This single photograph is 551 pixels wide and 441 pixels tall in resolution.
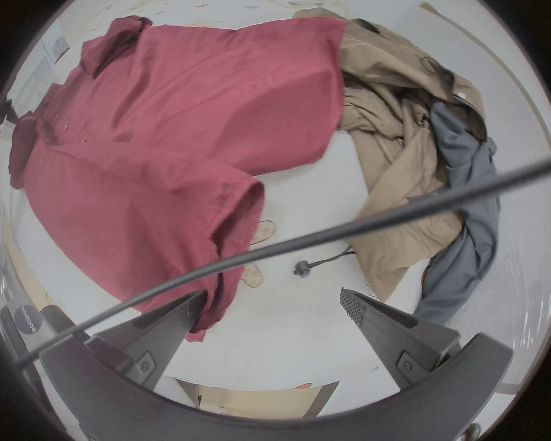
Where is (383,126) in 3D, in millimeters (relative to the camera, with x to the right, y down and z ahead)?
(159, -139, 164)

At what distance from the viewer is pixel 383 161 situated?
0.517 feet

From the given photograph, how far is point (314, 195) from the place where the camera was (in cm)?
15.5

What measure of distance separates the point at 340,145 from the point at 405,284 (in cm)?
22.9

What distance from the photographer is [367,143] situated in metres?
0.160

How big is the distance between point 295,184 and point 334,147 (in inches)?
2.71

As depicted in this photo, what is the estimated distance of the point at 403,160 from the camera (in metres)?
0.166

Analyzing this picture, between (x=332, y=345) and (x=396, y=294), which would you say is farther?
(x=396, y=294)

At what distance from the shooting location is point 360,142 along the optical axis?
0.522ft

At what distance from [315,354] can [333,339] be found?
1.08 inches

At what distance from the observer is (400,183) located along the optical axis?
0.542 feet

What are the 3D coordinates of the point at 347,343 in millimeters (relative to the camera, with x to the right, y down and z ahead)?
(93, 156, 144)

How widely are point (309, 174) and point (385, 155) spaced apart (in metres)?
0.113

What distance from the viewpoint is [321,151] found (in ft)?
0.515

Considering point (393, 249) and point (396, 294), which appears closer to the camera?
point (393, 249)

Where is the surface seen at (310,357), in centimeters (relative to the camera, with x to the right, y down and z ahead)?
(4.2, 15.9, 13.3)

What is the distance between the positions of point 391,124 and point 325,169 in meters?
0.150

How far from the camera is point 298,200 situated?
15.4 centimetres

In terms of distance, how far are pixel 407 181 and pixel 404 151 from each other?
46 millimetres

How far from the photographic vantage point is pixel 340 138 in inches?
6.31
